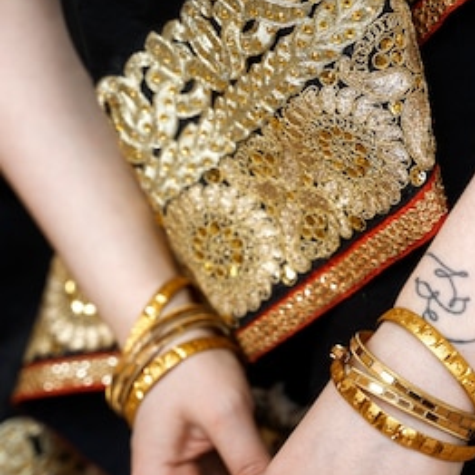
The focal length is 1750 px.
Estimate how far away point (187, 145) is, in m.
0.792
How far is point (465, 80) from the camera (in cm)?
75.7
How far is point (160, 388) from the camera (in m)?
0.806
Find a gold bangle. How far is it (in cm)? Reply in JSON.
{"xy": [396, 425], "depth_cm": 69.4}
